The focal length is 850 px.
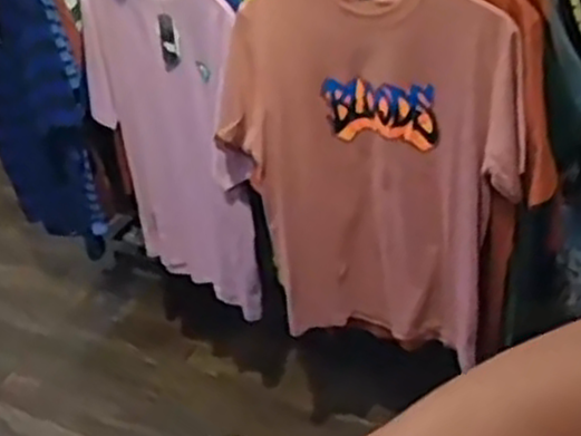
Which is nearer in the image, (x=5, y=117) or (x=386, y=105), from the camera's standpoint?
(x=386, y=105)

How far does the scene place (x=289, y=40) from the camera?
4.404 feet

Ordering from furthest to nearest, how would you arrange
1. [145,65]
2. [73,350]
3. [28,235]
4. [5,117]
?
[28,235], [73,350], [5,117], [145,65]

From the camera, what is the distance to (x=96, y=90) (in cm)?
182.7

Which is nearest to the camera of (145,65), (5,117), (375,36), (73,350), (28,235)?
(375,36)

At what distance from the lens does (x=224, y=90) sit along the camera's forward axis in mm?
1413

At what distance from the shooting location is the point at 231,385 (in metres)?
2.13

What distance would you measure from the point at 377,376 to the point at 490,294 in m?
0.51

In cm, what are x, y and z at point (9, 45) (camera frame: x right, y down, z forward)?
(-61.0, -37.5, 183.9)

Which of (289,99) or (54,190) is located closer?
(289,99)

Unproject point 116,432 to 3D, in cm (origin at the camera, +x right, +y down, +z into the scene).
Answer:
(-42.5, 52.3, 204.1)

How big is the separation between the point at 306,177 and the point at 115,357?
39.36 inches

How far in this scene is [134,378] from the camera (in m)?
2.16

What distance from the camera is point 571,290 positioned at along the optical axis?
205.0cm

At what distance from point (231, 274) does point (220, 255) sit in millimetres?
47

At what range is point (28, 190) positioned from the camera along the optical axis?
2.16 meters

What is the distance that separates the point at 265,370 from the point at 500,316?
75.5 cm

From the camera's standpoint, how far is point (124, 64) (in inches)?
69.51

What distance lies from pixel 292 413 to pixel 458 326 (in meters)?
0.69

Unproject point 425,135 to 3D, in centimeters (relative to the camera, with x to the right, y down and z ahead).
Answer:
(21.5, -13.1, 135.6)

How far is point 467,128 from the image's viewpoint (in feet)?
4.25

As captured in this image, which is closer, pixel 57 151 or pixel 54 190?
pixel 57 151

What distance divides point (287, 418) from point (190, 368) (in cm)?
28.2
